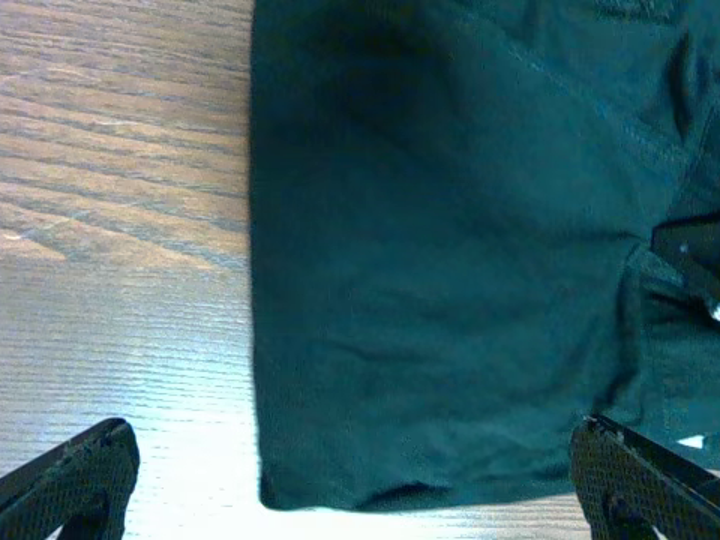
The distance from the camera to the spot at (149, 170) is 24.0 centimeters.
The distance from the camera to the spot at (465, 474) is 26.2 centimeters.
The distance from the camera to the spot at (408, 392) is 25.9 centimeters.
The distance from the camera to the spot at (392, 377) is 25.8 centimeters.
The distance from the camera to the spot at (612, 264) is 27.7 centimeters.
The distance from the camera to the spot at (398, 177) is 26.1 centimeters.
